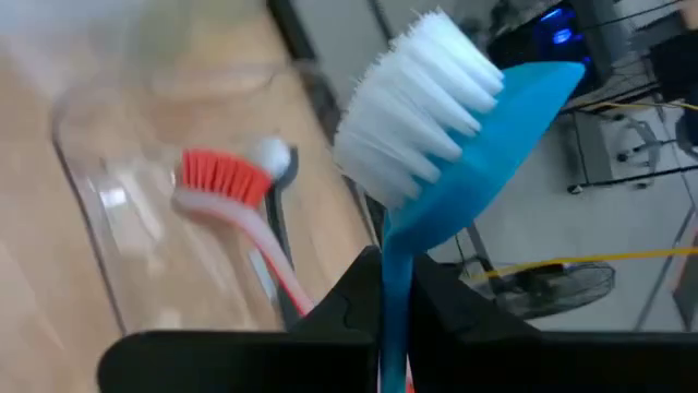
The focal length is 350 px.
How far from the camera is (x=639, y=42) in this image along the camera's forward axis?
176.7cm

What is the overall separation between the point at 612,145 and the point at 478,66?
3354 millimetres

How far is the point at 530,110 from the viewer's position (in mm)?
72

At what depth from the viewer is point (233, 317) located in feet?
0.926

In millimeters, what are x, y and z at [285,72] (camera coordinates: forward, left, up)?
(347, 65, 124)

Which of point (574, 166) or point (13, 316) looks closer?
point (13, 316)

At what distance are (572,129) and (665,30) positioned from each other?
837mm

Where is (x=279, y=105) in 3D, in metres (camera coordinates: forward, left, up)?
(0.338, 0.068, 0.089)

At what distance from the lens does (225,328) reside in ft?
0.908

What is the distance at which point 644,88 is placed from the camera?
7.077 ft

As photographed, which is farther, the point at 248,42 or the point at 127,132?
the point at 248,42

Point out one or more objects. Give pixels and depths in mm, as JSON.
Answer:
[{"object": "blue brush", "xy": [436, 142], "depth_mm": 73}]

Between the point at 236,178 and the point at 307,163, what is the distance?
4.00 inches

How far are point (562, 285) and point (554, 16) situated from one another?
1391 millimetres

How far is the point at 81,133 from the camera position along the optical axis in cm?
24.7

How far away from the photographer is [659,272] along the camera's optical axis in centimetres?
283.6

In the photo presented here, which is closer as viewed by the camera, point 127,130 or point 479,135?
point 479,135

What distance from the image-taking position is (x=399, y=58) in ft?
0.249
